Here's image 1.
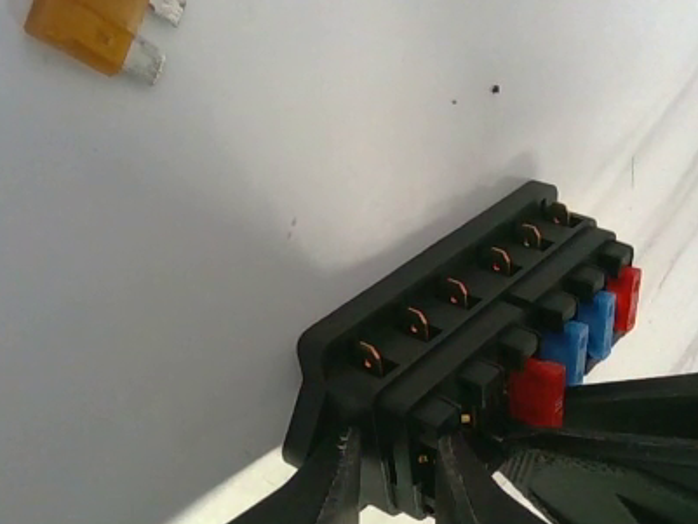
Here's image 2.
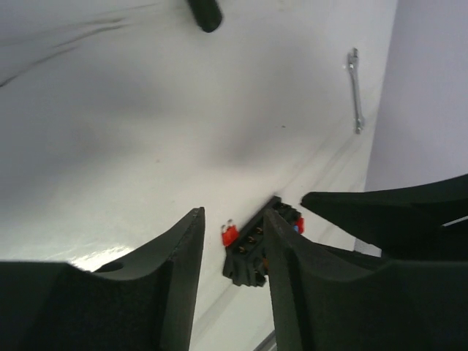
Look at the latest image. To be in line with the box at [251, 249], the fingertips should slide 2.2 centimeters right.
